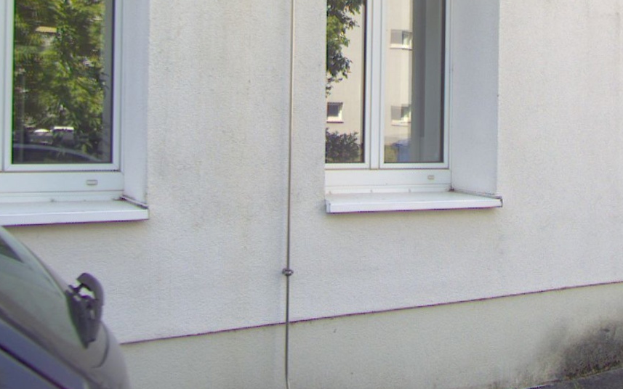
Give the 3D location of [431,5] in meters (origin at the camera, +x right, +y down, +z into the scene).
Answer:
(0.76, -1.15, 4.45)

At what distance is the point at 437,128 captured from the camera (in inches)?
175

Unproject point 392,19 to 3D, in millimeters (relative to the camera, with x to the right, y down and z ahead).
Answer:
(555, -1140, 4754)

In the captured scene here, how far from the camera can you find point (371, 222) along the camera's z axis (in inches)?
147

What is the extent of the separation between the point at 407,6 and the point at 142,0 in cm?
232

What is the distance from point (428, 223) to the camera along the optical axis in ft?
12.9

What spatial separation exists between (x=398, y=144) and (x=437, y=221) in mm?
1096

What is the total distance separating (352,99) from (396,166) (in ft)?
1.70

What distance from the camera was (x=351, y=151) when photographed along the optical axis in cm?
415

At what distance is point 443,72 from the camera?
4418 mm

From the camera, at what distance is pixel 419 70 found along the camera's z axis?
4.78m

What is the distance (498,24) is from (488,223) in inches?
43.9

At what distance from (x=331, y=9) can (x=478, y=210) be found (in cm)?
355

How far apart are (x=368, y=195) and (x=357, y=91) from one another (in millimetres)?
581

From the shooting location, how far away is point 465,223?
4053 mm

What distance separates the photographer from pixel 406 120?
4.95 metres

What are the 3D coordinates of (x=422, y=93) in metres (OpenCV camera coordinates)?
(0.76, -0.66, 4.82)

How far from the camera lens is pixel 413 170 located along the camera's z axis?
4377 mm
